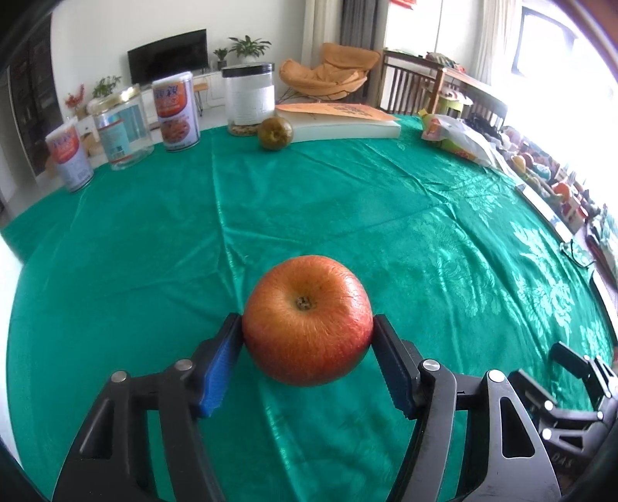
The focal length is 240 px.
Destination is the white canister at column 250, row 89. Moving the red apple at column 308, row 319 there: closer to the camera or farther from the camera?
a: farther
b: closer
a: farther
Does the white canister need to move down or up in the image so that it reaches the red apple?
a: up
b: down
b: down
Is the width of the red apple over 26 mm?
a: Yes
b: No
a: Yes
